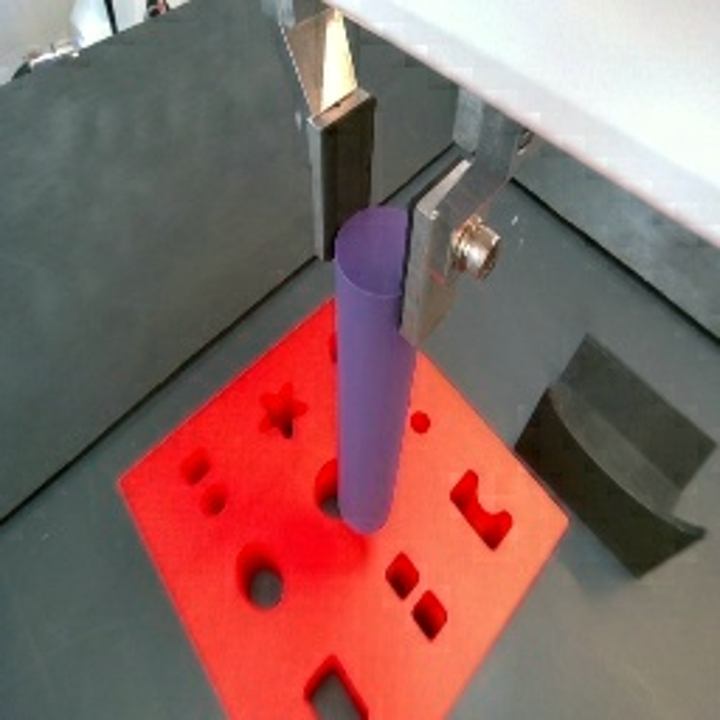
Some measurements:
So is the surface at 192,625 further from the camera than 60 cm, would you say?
No
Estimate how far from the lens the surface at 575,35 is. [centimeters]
6.6 cm
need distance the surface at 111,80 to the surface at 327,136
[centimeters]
31.5 cm
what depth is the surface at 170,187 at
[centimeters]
38.5 cm
